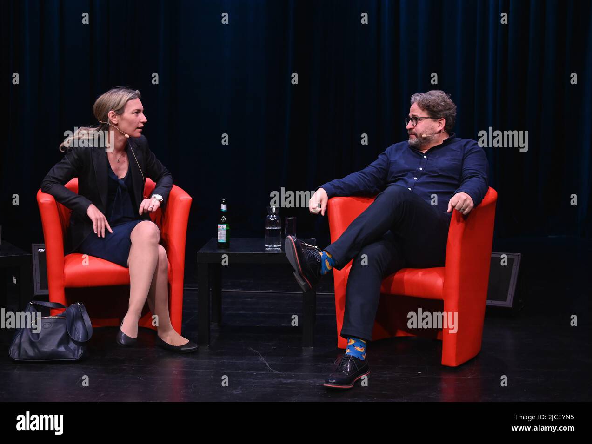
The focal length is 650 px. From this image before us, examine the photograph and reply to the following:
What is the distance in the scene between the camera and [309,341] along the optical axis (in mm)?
2807

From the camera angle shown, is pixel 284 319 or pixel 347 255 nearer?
pixel 347 255

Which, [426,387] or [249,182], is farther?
[249,182]

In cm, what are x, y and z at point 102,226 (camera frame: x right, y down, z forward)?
(-82, 2, 276)

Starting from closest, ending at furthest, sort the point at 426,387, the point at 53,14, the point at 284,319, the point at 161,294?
1. the point at 426,387
2. the point at 161,294
3. the point at 284,319
4. the point at 53,14

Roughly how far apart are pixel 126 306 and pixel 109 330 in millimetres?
133

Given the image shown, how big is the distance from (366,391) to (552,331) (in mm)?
1214

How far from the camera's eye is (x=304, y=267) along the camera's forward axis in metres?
2.40

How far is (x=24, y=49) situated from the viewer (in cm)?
574

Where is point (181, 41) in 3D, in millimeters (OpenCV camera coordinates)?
(-1029, -1621, 5847)

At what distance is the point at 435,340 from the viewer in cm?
290

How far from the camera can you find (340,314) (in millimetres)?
2750

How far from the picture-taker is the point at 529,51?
19.0 feet

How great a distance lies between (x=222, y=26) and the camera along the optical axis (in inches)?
229

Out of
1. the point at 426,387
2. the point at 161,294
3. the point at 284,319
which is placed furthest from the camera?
the point at 284,319

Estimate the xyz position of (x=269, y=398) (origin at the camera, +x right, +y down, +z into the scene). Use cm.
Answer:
(-9, 59, 218)

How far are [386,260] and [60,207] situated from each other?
4.84 feet

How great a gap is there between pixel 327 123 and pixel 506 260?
9.70ft

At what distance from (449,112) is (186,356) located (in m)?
1.56

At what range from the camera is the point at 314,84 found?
5824mm

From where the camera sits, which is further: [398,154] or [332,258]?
[398,154]

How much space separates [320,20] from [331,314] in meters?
3.30

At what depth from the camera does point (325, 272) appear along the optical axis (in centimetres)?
247
